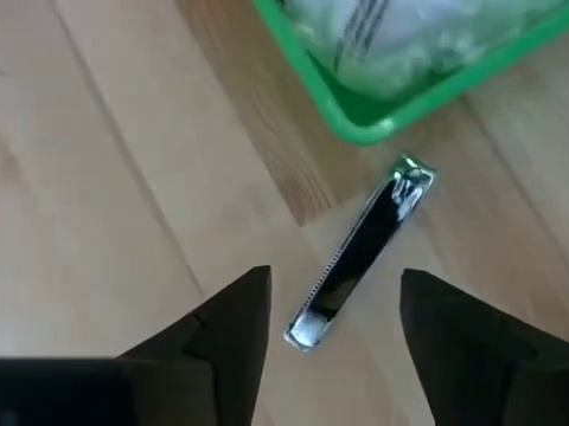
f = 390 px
between the slim shiny metal clipper seen at (358, 256) and the green tray seen at (395, 113) which is further from camera Answer: The slim shiny metal clipper
Is the point at (317, 211) more remote from the camera than the point at (198, 347)? Answer: Yes
Check if the point at (43, 88) is closer to camera than the point at (451, 357). Answer: No
Ranking the point at (347, 111) and the point at (151, 144) by distance from the camera, which comes out farther? Answer: The point at (151, 144)
Estimate how far from the lens the point at (434, 259) is. Answer: Approximately 137 mm
Estimate how far the slim shiny metal clipper seen at (358, 256) lies from the point at (451, 357) in the physical scene. Answer: Approximately 64 mm
